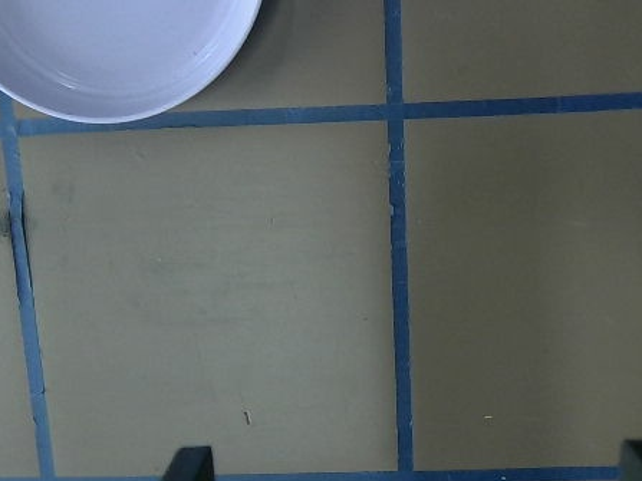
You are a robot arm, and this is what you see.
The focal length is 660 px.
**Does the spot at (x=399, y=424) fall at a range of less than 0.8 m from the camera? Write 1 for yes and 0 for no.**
1

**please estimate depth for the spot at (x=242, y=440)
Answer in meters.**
0.447 m.

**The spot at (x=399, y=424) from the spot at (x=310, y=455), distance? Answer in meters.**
0.063 m.

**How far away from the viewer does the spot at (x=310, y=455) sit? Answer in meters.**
0.444 m.

